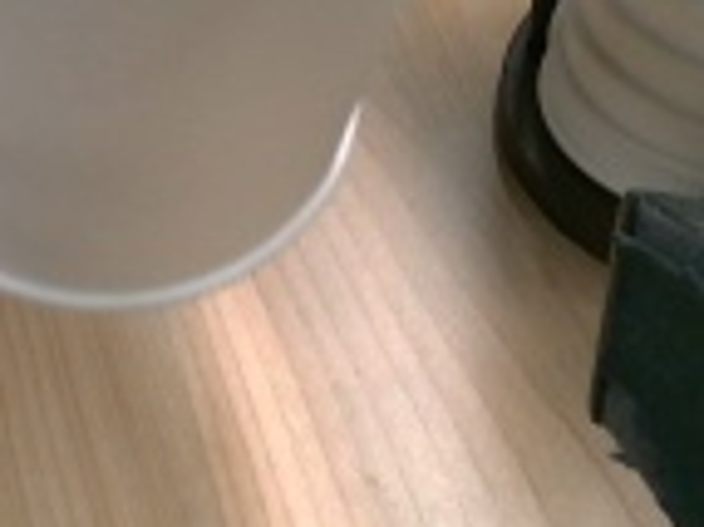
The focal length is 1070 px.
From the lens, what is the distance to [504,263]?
0.875ft

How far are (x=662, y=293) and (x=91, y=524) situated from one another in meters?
0.16

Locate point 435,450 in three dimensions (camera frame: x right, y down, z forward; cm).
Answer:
(1.6, 3.9, 24.0)

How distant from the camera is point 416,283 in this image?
0.26m

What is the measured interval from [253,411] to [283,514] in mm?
24

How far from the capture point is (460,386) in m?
0.25

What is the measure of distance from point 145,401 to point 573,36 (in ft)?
0.41

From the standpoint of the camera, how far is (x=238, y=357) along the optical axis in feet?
0.82

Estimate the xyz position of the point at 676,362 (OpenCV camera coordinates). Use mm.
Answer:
(25, 8, 94)

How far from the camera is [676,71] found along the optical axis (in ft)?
0.75

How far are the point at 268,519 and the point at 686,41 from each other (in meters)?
0.12

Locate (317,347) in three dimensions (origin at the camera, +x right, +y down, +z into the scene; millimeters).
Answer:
(-9, 19, 252)

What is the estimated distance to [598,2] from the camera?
0.24 metres

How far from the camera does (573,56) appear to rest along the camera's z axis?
256 mm

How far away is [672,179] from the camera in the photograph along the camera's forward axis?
0.819 ft

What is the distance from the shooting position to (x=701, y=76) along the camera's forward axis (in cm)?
22.5
